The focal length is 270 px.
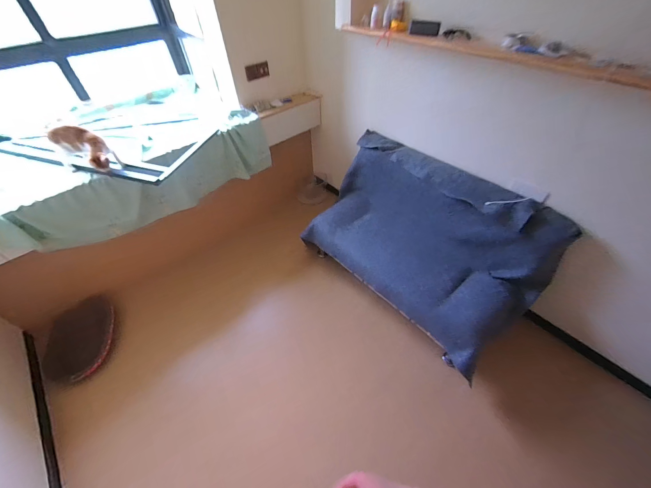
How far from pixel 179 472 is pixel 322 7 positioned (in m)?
2.83

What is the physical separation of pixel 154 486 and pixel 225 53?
2447 millimetres

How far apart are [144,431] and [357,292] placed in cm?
152.7

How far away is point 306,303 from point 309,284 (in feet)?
0.49

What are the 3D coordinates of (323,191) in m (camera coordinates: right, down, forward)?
(-0.011, -0.447, 2.338)

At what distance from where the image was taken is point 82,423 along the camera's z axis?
139.2 cm

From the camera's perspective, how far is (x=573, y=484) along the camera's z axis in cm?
133.9

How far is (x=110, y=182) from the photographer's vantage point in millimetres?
1429

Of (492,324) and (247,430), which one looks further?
(247,430)

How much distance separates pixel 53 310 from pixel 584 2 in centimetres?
260.8

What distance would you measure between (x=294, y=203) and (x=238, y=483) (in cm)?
190.8

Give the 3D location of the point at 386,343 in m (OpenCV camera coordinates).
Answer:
(0.431, 0.695, 1.923)

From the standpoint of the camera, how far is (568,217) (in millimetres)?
1355

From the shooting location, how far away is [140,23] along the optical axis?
1838mm

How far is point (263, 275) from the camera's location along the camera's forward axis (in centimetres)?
210.4

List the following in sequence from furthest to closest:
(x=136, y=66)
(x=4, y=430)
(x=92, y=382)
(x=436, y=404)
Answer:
(x=136, y=66) > (x=436, y=404) > (x=92, y=382) > (x=4, y=430)

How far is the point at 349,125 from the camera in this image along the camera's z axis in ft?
7.08

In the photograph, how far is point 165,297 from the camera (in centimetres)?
183.7

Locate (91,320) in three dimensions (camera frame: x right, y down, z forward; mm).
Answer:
(-1335, 439, 1565)

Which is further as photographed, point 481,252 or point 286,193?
point 286,193

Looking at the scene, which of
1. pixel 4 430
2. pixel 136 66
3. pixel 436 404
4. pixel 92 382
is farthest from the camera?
pixel 136 66

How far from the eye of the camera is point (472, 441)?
1599 mm

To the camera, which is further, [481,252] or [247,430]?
[247,430]
